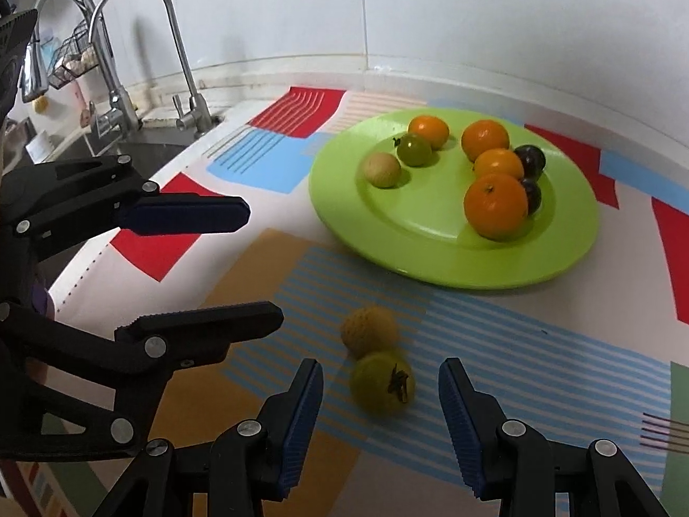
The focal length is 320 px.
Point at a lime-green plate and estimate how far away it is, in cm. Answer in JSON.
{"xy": [412, 229], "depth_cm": 20.7}
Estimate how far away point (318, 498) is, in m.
0.12
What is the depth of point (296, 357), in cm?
16.1
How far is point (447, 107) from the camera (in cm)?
30.2
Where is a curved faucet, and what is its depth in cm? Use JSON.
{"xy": [198, 117], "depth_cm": 35.4}
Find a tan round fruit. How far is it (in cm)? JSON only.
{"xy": [371, 329], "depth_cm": 14.5}
